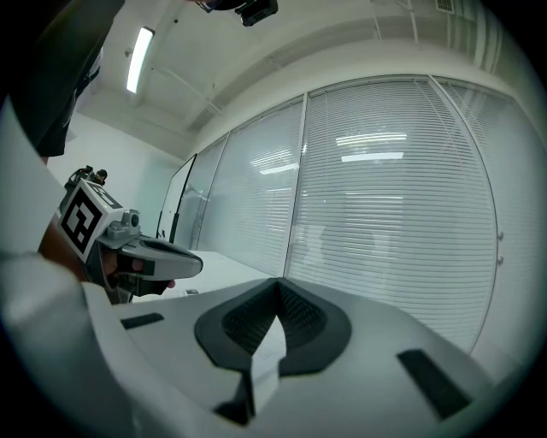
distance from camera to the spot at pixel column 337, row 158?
62.4 cm
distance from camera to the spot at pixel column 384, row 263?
40.6 cm
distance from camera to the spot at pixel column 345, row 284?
47.2 cm
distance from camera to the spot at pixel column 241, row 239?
90.8 cm
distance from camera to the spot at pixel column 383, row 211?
44.9 cm
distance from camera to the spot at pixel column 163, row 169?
244.2 cm
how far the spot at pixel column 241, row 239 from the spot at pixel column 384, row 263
84.2 cm
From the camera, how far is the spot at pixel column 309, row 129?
77.7 cm
